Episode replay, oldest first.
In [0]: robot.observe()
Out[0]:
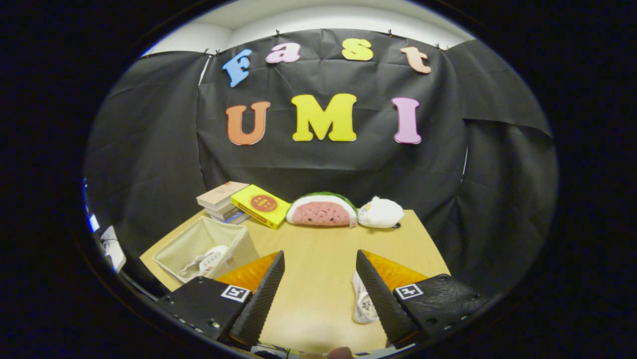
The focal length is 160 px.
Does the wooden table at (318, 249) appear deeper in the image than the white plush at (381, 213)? No
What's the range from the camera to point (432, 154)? About 78.1 cm.
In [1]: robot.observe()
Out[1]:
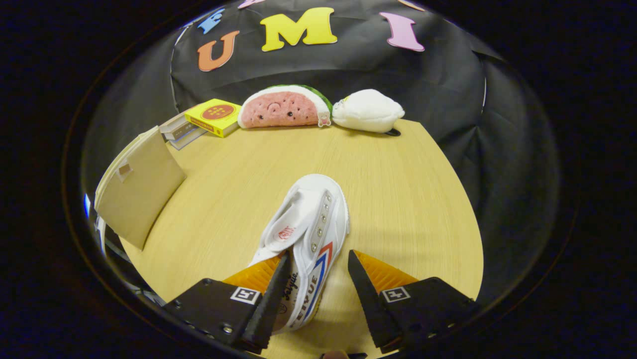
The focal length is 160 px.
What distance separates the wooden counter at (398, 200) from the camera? Looks like 22.5 cm.
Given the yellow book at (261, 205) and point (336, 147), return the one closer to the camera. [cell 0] The nearer one is the yellow book at (261, 205).
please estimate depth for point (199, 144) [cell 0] It's roughly 87.4 cm from the lens.
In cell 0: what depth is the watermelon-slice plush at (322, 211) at It's about 63.3 cm away.
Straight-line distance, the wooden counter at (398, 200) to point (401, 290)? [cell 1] About 18.0 cm apart.
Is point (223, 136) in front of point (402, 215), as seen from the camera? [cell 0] No
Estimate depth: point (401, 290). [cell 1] Close to 6.4 cm.
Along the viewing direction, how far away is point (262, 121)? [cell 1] That's 42.0 cm.
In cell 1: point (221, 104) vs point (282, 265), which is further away Point (221, 104), it's more distant.
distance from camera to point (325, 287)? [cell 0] Approximately 33.0 cm.
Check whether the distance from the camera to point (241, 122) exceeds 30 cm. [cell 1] Yes
